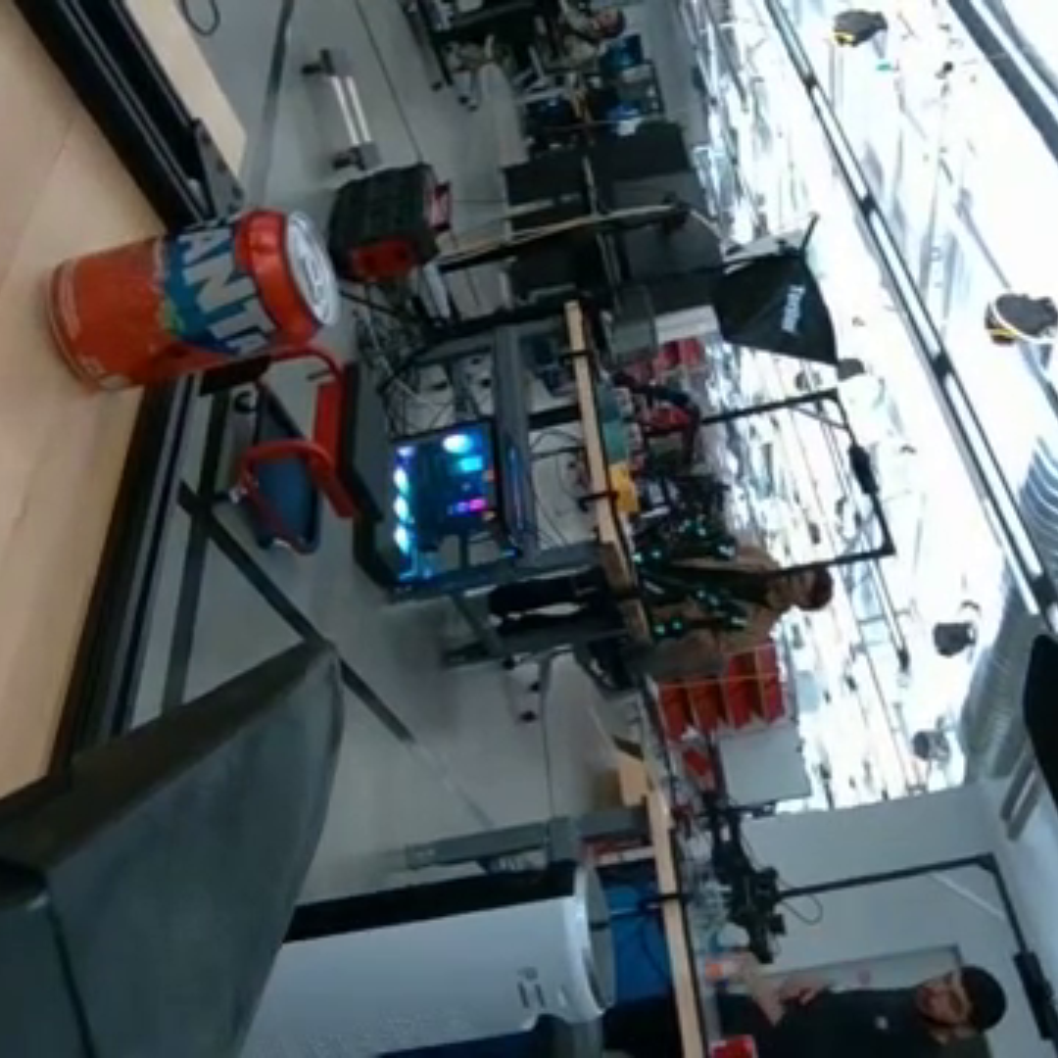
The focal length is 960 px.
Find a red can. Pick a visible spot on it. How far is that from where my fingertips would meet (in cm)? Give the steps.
Where the fingertips would meet: at (670, 687), depth: about 10.9 cm
Red can: at (213, 295), depth: about 43.7 cm
Forward = object depth - fingertip depth = 43.7 - 10.9 = 32.8 cm
Right of the fingertips: about -17.8 cm
Down from the fingertips: about -12.4 cm
Total distance = sqrt(forward^2 + right^2 + down^2) = sqrt(32.8^2 + (-17.8)^2 + (-12.4)^2) = 39.3 cm
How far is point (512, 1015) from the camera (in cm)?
100.1
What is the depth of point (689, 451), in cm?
366.4
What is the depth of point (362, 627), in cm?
312.7
